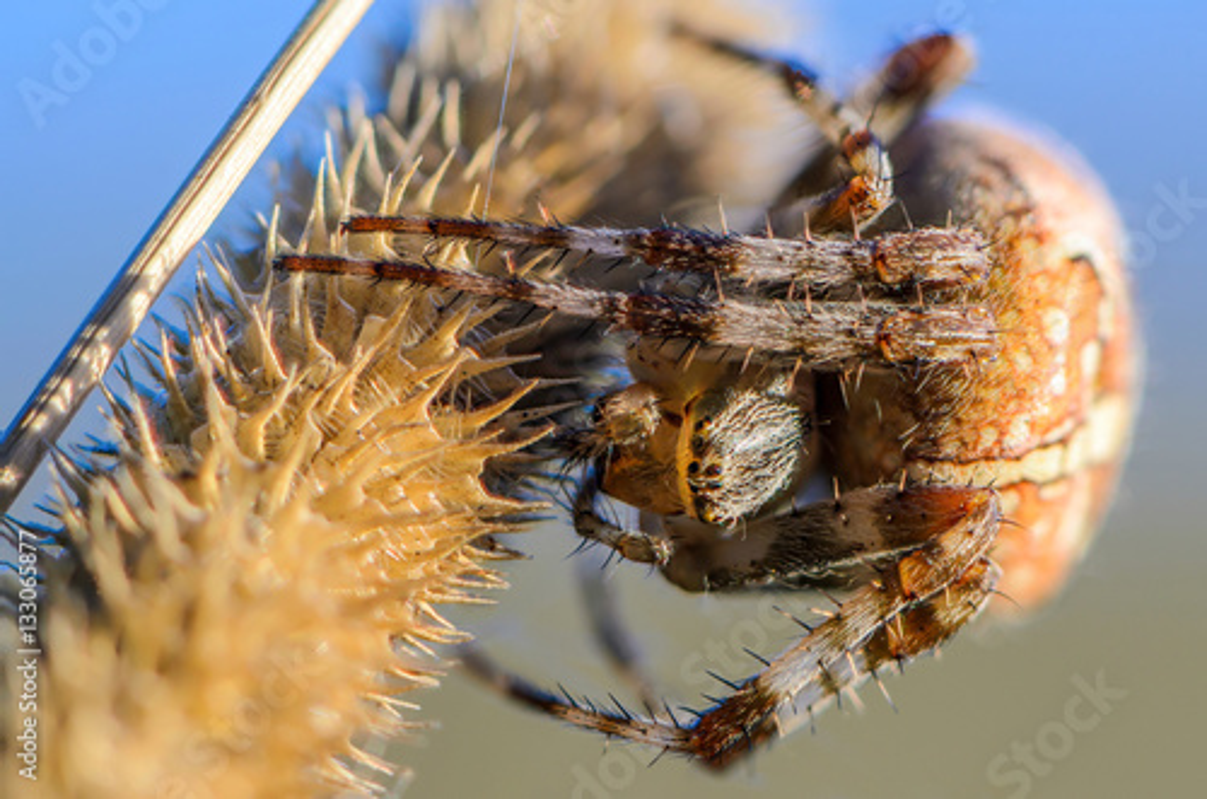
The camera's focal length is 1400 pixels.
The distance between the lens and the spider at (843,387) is 1.1 inches.
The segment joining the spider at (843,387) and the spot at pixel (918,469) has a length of 0.1 inches.
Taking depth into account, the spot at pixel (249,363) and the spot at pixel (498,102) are 0.4 inches apart.
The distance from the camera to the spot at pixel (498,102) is 1.2 inches.
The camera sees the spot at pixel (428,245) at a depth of 1.1 inches.
